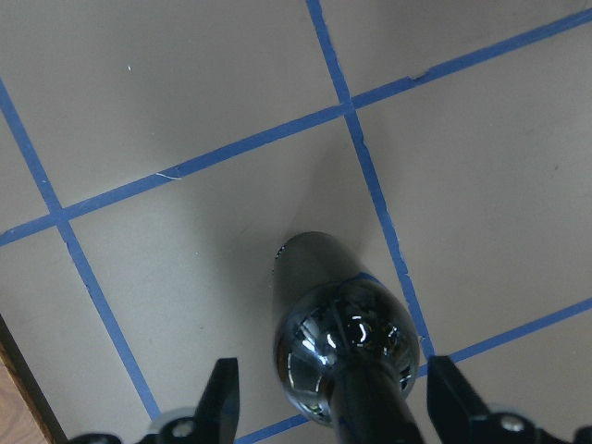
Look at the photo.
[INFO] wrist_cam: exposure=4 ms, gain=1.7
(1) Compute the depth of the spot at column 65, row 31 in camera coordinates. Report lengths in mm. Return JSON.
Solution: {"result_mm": 314}
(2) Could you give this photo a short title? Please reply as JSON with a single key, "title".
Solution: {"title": "Gripper Above a Shiny Rounded Object"}
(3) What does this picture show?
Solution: Seen from above, dark gripper fingers are close to a shiny, dark, rounded object on a pale surface crossed by blue lines.
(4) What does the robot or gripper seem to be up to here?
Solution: Reaching for or grasping an object
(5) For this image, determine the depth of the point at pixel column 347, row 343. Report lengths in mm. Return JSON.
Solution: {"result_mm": 187}
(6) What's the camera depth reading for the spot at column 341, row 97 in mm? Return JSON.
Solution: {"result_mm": 338}
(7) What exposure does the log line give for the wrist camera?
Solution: 4 ms
